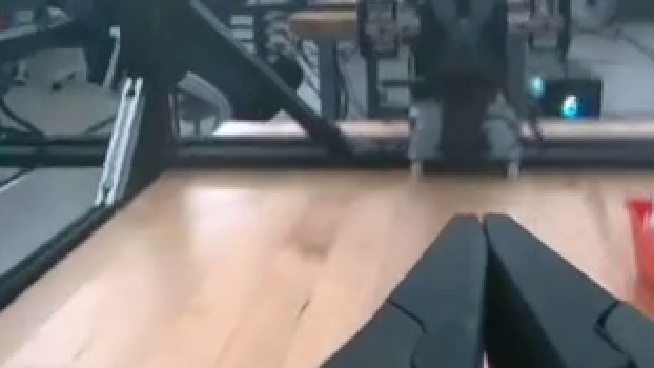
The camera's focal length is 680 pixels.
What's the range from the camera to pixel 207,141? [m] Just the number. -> 0.867
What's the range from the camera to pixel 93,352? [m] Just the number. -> 0.495
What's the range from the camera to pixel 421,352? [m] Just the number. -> 0.062
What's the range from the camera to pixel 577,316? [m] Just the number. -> 0.067
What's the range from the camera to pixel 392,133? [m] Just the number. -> 0.859
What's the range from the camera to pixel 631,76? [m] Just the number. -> 4.192
